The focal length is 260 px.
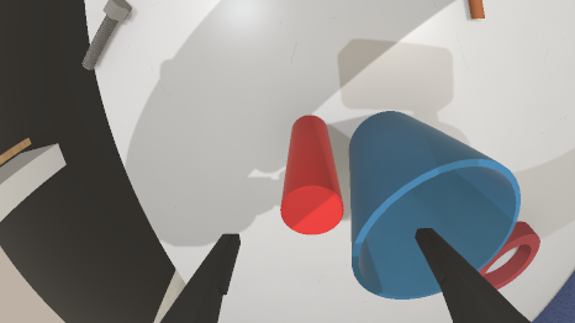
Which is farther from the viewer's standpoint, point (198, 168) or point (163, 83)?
point (198, 168)

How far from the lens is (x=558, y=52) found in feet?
0.401

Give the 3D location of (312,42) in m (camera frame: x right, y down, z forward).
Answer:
(0.015, -0.075, 0.150)

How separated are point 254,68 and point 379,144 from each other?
0.093m

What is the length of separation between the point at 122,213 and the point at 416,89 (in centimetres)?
145.5

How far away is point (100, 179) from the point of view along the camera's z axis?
1093 millimetres

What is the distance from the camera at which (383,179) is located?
0.094m

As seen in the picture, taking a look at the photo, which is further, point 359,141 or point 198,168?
point 198,168

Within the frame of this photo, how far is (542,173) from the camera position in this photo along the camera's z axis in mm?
178

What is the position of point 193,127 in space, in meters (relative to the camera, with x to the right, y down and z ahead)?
(-0.070, -0.025, 0.182)

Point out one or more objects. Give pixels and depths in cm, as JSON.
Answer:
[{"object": "cylinder", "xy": [311, 180], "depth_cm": 9.8}, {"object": "cup", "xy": [438, 202], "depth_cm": 14.6}, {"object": "bolt", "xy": [114, 14], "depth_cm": 12.8}]

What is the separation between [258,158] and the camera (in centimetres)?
19.0

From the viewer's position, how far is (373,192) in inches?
3.74

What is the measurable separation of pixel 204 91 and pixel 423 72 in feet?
0.498

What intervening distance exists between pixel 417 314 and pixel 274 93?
0.353 m

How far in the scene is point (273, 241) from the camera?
9.01 inches

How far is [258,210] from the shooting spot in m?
0.213

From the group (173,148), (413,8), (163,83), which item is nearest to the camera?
(413,8)
